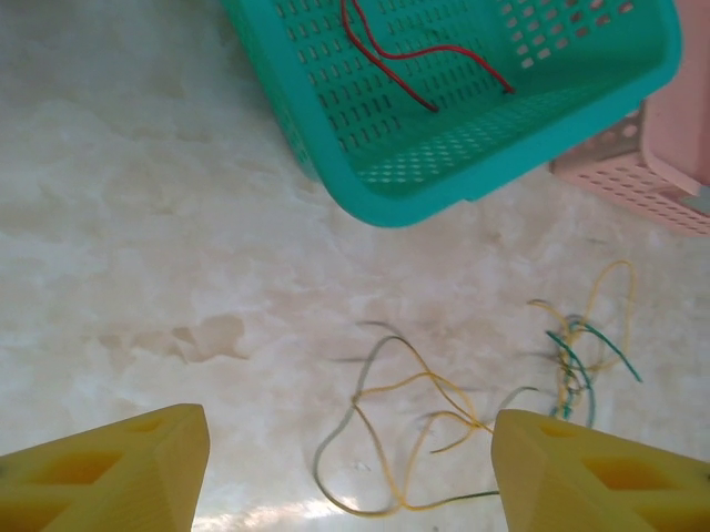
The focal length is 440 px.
Is the fingertip distance to the teal basket @ <391, 143> shorter than 20 inches?
(1) No
(2) Yes
-> 2
please estimate depth for the pink plastic basket @ <647, 163>
(1) 11 inches
(2) 6 inches
-> 1
To line the tool tip up with the pink plastic basket @ <647, 163>, do you move up or down in the image?
(1) up
(2) down
-> 1
Please report the left/right offset of the pink plastic basket @ <647, 163> from the gripper.
(1) left by 8 inches
(2) right by 8 inches
-> 2
